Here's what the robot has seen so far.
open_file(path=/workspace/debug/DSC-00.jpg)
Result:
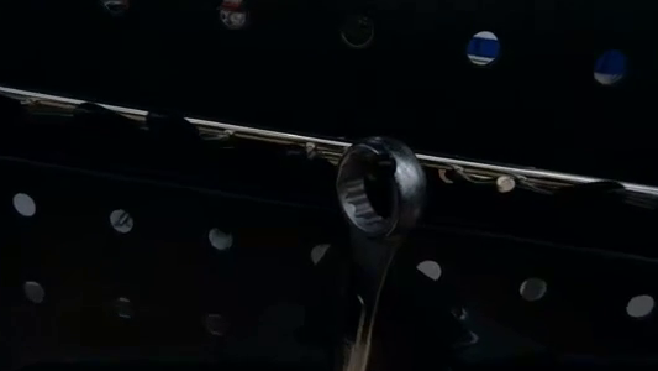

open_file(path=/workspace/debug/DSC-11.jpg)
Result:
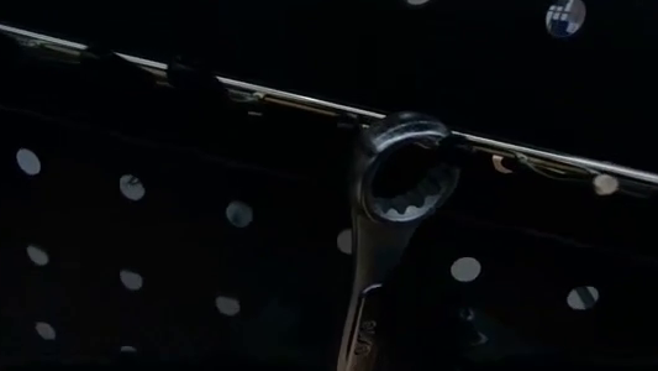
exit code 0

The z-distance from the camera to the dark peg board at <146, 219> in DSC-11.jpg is 116 mm.
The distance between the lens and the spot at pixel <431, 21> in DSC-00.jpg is 110 mm.
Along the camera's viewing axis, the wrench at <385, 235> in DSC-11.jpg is 99 mm out.
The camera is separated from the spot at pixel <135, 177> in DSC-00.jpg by 127 mm.
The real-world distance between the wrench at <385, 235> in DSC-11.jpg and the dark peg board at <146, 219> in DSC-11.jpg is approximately 70 mm.
